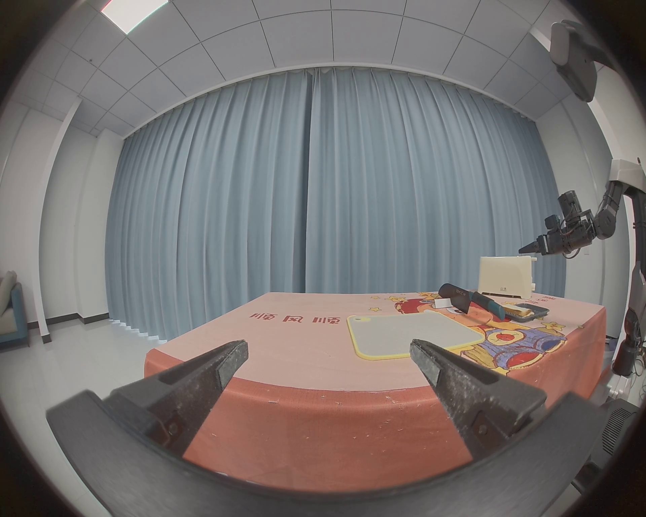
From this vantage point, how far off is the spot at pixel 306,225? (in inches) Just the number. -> 47.2
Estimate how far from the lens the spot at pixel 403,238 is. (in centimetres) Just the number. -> 118.7
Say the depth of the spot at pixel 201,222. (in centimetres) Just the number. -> 132.2
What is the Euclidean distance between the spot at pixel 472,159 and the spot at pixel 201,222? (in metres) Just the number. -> 2.477
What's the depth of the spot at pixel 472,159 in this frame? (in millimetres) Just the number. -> 1132
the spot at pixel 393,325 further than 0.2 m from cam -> Yes.
